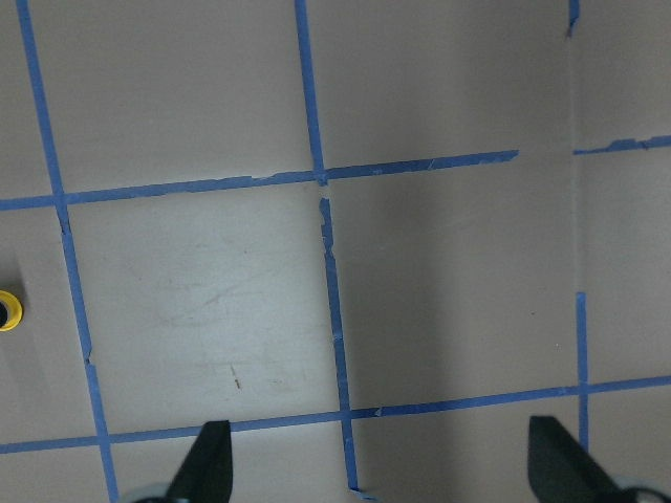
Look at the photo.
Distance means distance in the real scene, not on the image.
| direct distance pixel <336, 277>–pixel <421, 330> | 100 millimeters |
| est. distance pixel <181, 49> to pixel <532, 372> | 451 millimeters |
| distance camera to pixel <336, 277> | 465 millimeters |
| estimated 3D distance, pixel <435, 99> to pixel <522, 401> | 311 millimeters |
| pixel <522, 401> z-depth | 492 millimeters |
